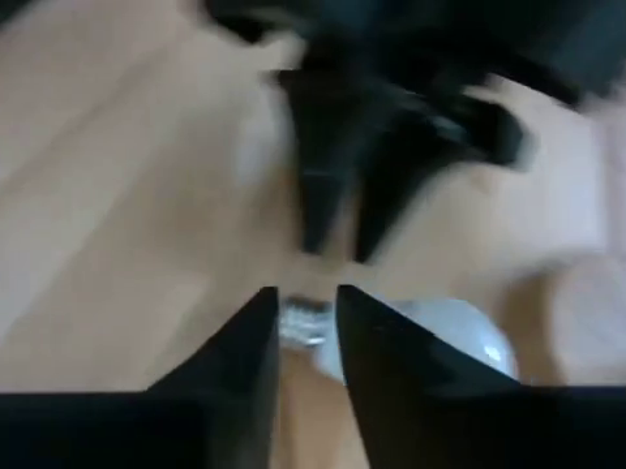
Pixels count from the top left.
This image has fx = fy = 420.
<question>Can you tell me whether point (204, 369) or point (31, 235) is closer to the camera?</question>
<answer>Point (204, 369)</answer>
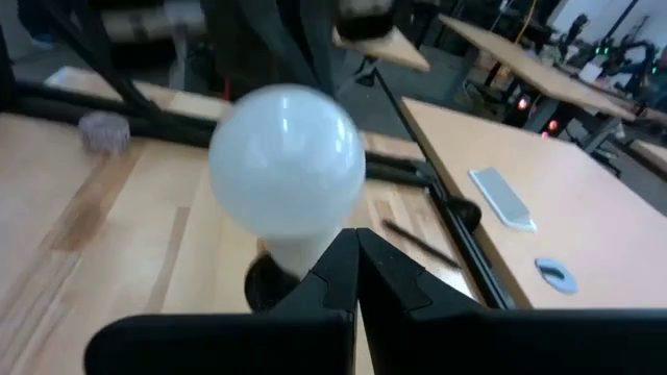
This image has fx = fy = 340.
<question>Can you tell me whether point (545, 180) or point (118, 190) is closer to the camera?</question>
<answer>Point (118, 190)</answer>
